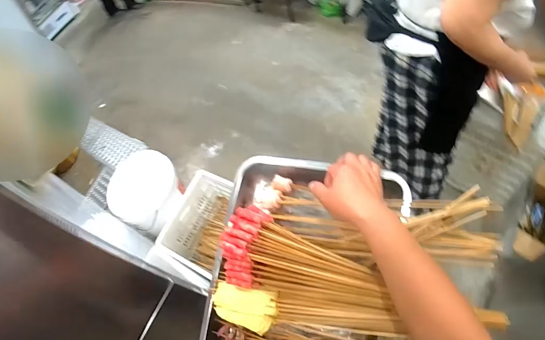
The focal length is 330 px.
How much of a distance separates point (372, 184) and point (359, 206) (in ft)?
0.162

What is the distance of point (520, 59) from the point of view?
556 millimetres

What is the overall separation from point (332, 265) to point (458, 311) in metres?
0.184

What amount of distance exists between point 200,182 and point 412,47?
999 mm

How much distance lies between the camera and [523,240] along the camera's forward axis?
2.940 ft

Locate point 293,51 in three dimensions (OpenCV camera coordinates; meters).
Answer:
(0.122, -0.803, 2.078)

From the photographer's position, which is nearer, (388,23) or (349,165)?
(349,165)

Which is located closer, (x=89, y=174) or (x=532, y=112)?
(x=532, y=112)

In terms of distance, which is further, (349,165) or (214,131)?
(214,131)

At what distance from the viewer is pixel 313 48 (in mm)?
2051

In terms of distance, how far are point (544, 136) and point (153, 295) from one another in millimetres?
1337

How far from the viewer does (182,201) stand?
4.369ft

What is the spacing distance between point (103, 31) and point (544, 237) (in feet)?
12.080

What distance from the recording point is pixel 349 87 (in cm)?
181.9

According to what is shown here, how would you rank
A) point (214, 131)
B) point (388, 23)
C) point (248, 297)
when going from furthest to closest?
point (214, 131), point (388, 23), point (248, 297)

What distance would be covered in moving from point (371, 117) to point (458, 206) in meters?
1.326

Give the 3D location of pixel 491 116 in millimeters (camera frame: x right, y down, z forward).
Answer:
(839, -244, 1056)

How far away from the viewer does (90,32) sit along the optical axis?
2.733 metres

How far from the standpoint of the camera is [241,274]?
440 millimetres

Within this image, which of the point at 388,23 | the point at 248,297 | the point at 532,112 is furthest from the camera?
the point at 532,112

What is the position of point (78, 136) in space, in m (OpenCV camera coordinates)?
(-1.474, -0.305, 2.146)

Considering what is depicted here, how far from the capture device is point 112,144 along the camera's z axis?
2.021 metres

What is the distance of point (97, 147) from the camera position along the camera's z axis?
202.9cm
